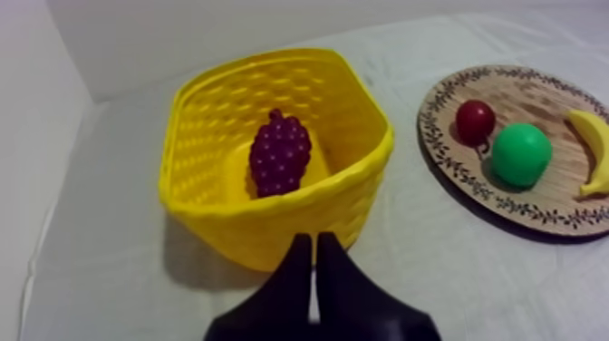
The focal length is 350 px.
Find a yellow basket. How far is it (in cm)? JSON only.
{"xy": [227, 227], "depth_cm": 23.9}
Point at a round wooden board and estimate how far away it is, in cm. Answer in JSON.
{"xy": [535, 87], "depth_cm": 44.4}
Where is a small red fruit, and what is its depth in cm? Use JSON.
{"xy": [475, 121], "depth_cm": 36.7}
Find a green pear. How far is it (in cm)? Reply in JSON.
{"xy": [521, 155], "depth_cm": 30.3}
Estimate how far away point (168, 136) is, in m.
0.304
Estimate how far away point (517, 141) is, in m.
0.308
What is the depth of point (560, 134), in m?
0.376
